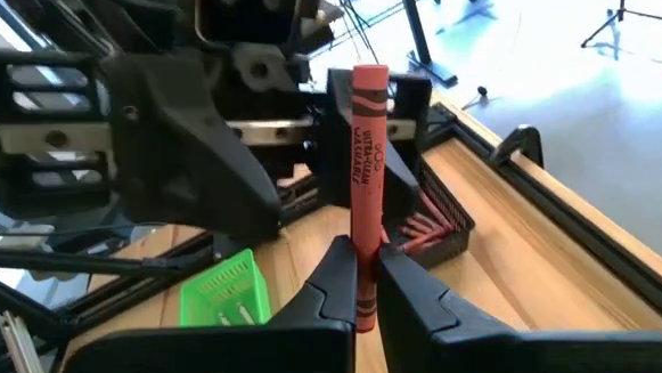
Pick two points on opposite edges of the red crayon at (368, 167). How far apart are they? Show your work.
Physical span ≈ 7.1 cm
Edges: (367, 331), (369, 64)
Span in pixels = √((369 - 367)² + (331 - 64)²) = 267 px
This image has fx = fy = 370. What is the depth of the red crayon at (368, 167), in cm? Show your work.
Distance from the camera = focal length × physical span / span in pixels = 370 × 7.1 / 267 = 9.8 cm
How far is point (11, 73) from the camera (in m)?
0.12
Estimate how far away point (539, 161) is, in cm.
50.4
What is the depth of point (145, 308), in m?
0.60
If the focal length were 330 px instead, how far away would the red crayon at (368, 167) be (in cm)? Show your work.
Distance from the camera = focal length × physical span / span in pixels = 330 × 7.1 / 267 = 8.8 cm
